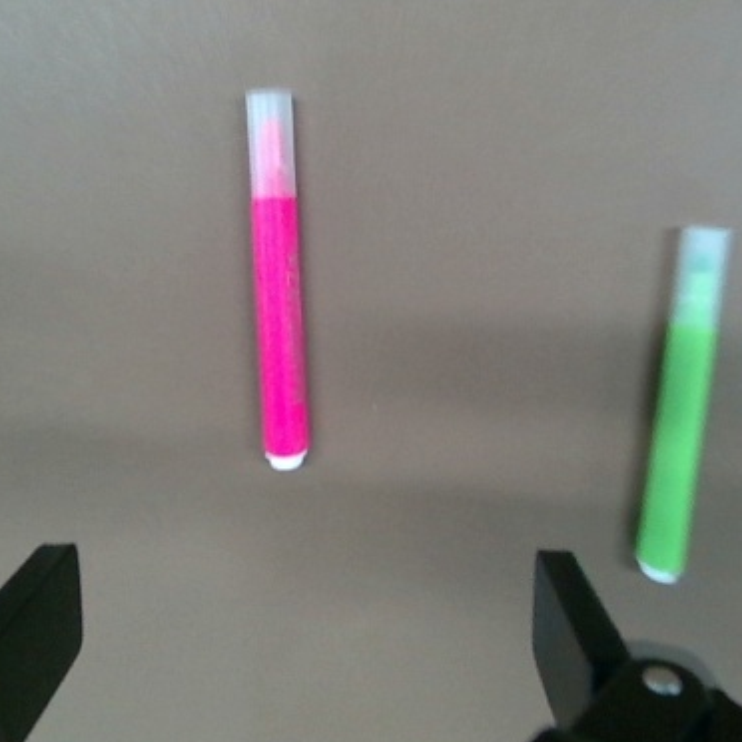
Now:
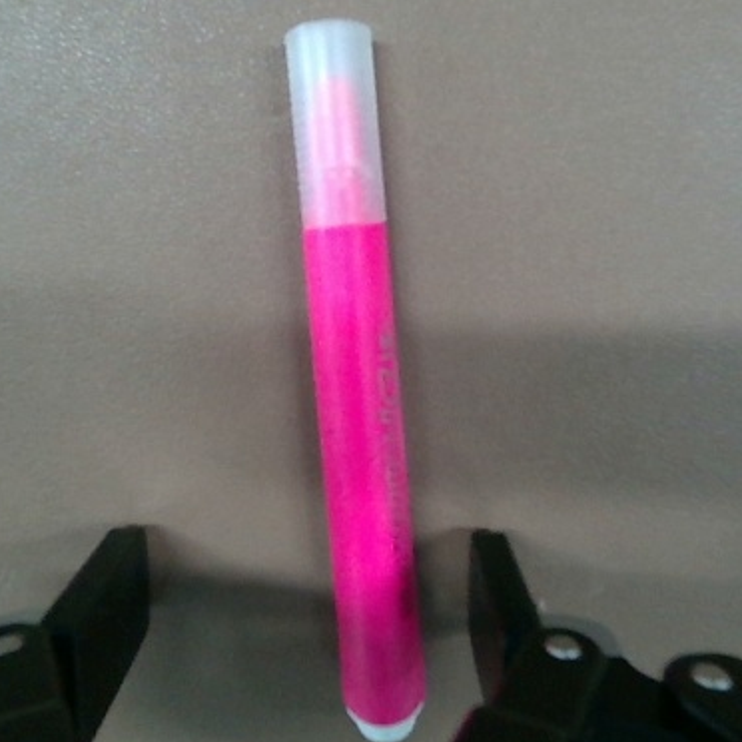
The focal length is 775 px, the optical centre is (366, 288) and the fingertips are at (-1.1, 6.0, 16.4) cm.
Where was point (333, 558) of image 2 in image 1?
[261, 367]
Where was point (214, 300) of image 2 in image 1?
[183, 245]
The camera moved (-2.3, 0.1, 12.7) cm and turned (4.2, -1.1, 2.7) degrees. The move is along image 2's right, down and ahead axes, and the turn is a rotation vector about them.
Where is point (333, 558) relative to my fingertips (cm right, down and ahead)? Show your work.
Match in image 1: (261, 367)
Lens distortion: small
Without the rotation = (261, 367) rotated by (-4.2, 1.1, -2.7) degrees = (280, 429)
Shift in y = 429 - 558 = -129 px
Pixels from centre = 429 - 288 = 141 px
Depth = (focal length · move down - pixels from centre · move ahead) / shift = (775 · 0.1 - 141 · 12.7) / (-129) = (77.5 - 1790.7) / (-129) = -1713.2 / (-129) = 13.3 cm
Right of the camera = (x - centre x) · depth / focal length = (333 - 366) · 13.3 / 775 = -0.6 cm
Down from the camera = (y - centre y) · depth / focal length = (558 - 288) · 13.3 / 775 = 4.6 cm
From the fingertips = (right, down, depth) - fingertips = (-0.6, 4.6, 13.3) - (-1.1, 6.0, 16.4) = (0.5, -1.4, -3.1) cm
If I closed now, would that point be between the fingertips? maybe
